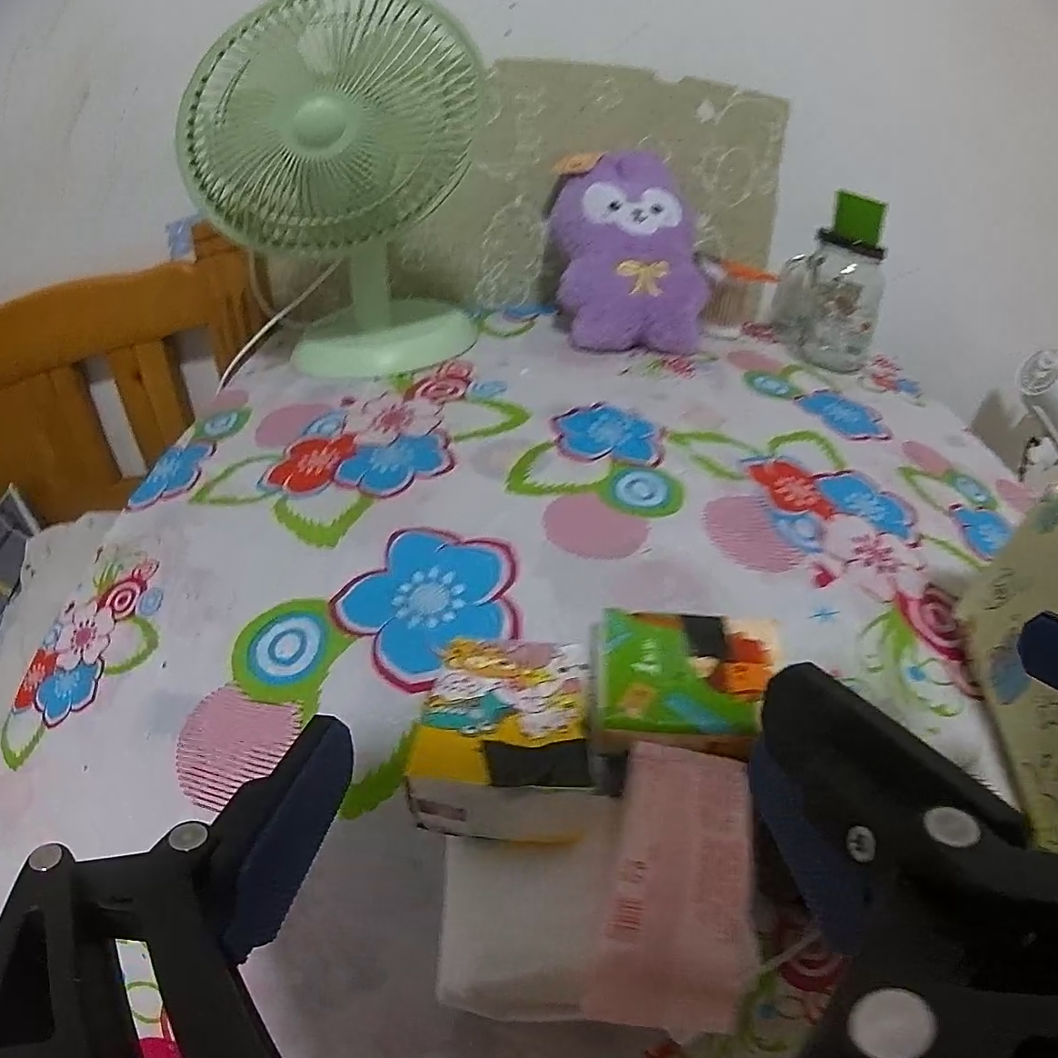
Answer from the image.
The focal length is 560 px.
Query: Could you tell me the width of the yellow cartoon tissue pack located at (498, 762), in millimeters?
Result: 51 millimeters
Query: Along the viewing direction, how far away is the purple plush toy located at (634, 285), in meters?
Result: 0.436 meters
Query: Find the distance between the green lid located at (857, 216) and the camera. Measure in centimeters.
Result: 39.0 centimeters
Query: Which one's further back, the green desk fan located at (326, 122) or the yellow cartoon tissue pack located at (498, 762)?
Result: the green desk fan
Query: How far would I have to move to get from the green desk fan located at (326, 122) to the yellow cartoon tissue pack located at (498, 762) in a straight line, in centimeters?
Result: 36.7 centimeters
